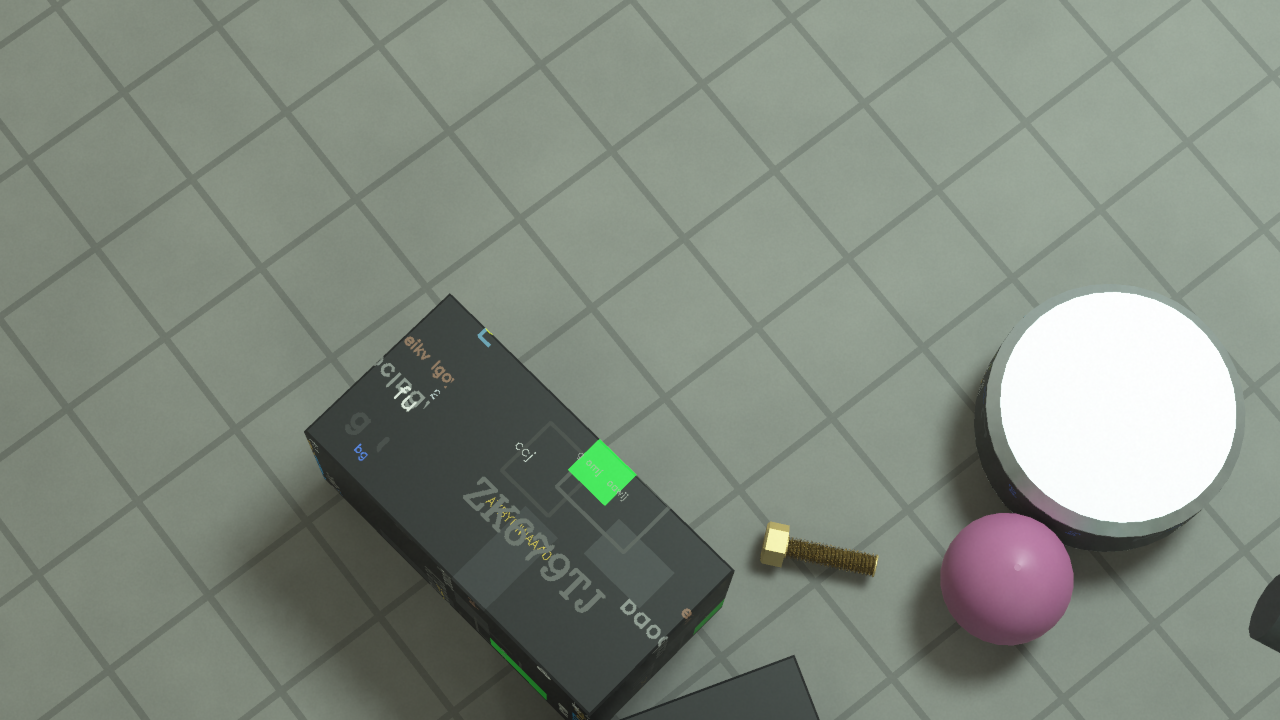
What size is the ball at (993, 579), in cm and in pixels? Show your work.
Actual size ≈ 4.2 cm
Edges: (940, 579), (1072, 579)
Apparent size = 1072 - 940 = 132 px
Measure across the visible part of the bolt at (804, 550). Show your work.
Actual size ≈ 3.8 cm
Edges: (763, 541), (876, 566)
Apparent size = √((876 - 763)² + (566 - 541)²) = 116 px
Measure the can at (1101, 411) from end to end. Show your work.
Actual size ≈ 8.4 cm
Edges: (999, 347), (1221, 486)
Apparent size = √((1221 - 999)² + (486 - 347)²) = 262 px
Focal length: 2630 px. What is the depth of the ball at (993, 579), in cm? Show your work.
Depth = focal length · actual size / apparent size = 2630 · 4.2 / 132 = 83.7 cm
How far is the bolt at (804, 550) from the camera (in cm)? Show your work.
Depth = focal length · actual size / apparent size = 2630 · 3.8 / 116 = 86.2 cm
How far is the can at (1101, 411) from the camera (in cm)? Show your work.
Depth = focal length · actual size / apparent size = 2630 · 8.4 / 262 = 84.3 cm
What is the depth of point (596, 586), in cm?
79.9
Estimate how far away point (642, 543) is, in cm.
80.2
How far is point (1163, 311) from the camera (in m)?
0.864
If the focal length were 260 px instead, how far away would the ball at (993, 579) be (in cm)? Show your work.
Depth = focal length · actual size / apparent size = 260 · 4.2 / 132 = 8.3 cm
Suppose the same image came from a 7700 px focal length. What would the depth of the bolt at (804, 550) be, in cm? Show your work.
Depth = focal length · actual size / apparent size = 7700 · 3.8 / 116 = 252.2 cm
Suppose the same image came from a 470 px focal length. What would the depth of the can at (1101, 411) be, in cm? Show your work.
Depth = focal length · actual size / apparent size = 470 · 8.4 / 262 = 15.1 cm
